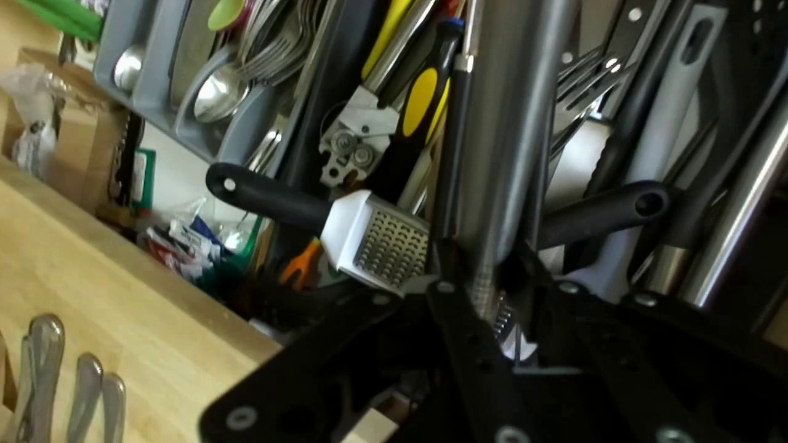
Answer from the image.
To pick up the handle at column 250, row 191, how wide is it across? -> Roughly 0.026 m.
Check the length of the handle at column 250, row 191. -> Roughly 0.087 m.
